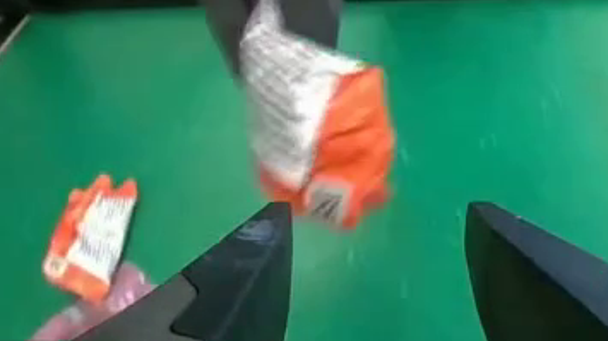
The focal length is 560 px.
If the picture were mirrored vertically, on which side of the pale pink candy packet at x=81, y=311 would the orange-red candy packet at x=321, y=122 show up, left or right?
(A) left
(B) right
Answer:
B
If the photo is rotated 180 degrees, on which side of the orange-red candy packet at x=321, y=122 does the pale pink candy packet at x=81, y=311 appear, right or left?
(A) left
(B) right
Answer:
B
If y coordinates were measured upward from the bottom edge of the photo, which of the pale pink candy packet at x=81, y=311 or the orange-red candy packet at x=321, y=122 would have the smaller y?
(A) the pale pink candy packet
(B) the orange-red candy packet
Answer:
A
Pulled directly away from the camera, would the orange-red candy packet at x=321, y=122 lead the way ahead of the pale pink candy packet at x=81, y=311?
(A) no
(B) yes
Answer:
A
